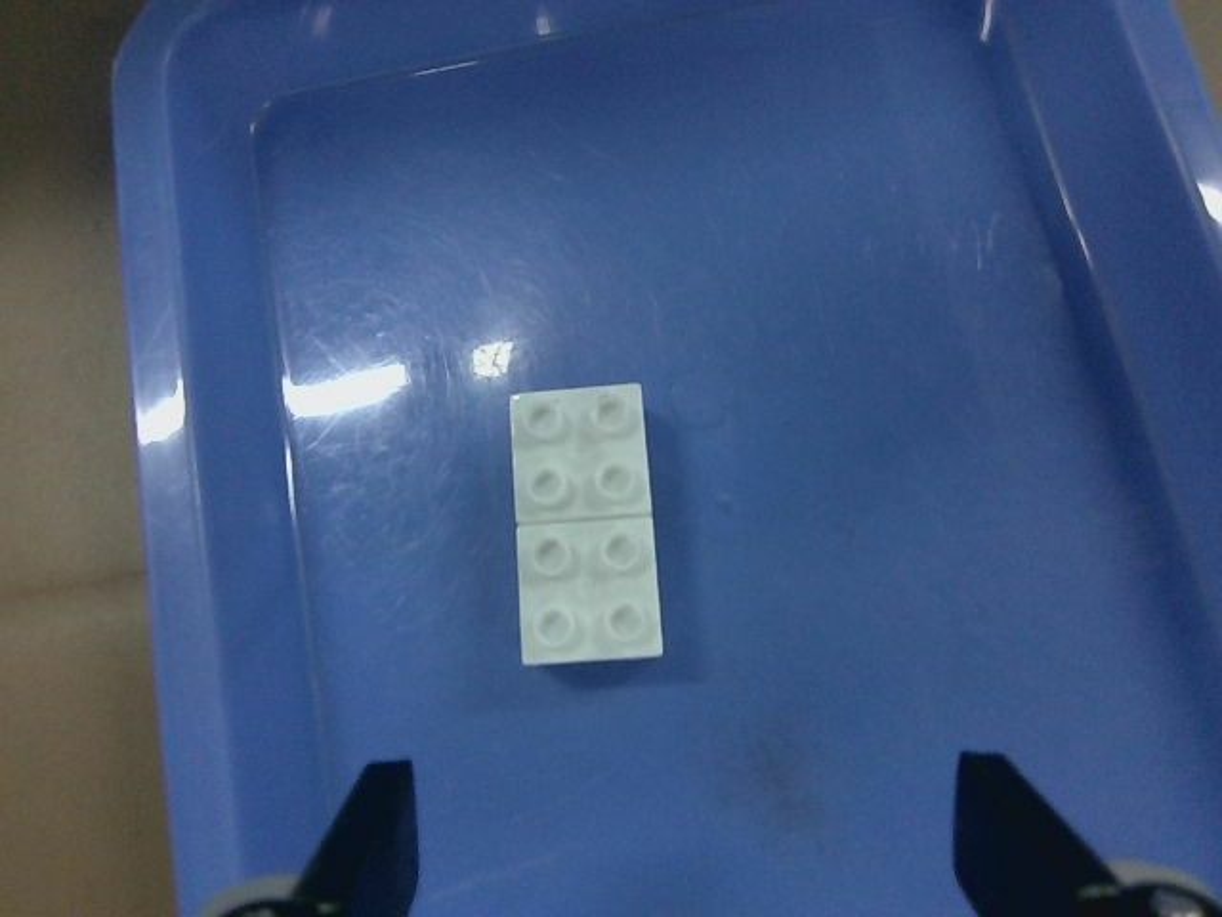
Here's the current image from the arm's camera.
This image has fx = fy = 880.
The physical width of the block at (x=587, y=574) comes out to 0.031 meters.
